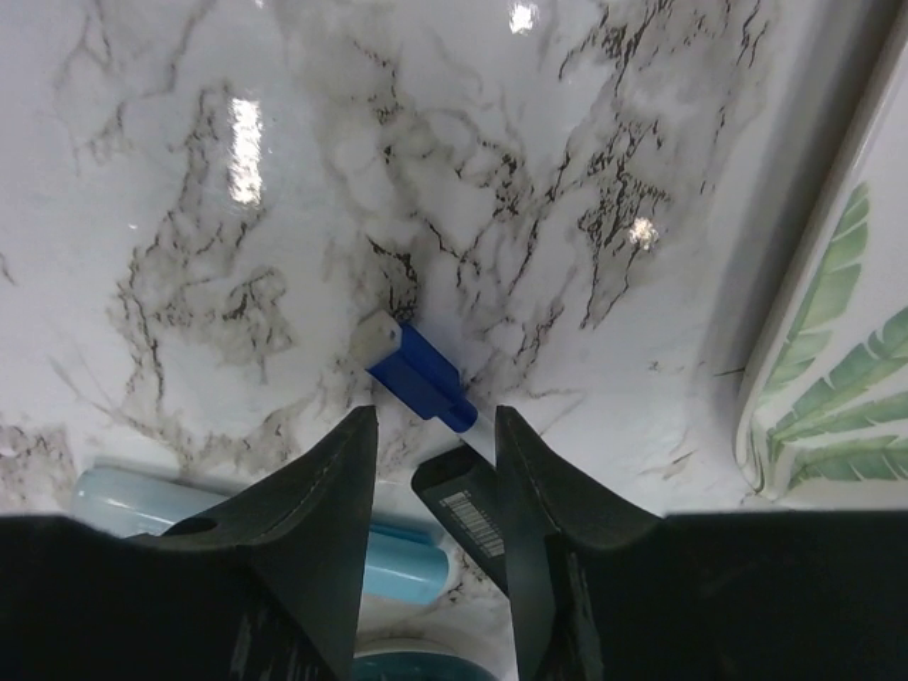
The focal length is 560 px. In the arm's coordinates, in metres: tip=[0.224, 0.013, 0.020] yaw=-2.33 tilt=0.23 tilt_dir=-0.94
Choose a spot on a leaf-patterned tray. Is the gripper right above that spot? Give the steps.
Leaf-patterned tray: at (820, 440)
Going straight down, the gripper lands at: (435, 417)
Gap right in the image ≈ 0.118 m
Gap up in the image ≈ -0.021 m
Image right, in the arm's axes = (cos(yaw), sin(yaw)) = (cos(-2.33), sin(-2.33)) = (-0.688, -0.725)
Image up, in the arm's axes = (-sin(yaw), cos(yaw)) = (0.725, -0.688)
Move = gap right × image right + gap up × image up = 0.118 × (-0.688, -0.725) + (-0.021) × (0.725, -0.688) = (-0.096, -0.071) m
Target = tip + move = (0.224, 0.013) + (-0.096, -0.071) = (0.128, -0.058) m
Distance to move = √((-0.096)² + (-0.071)²) = 0.119 m
Lined up (within 0.02 m)? 0.119 ≥ 0.02, so no
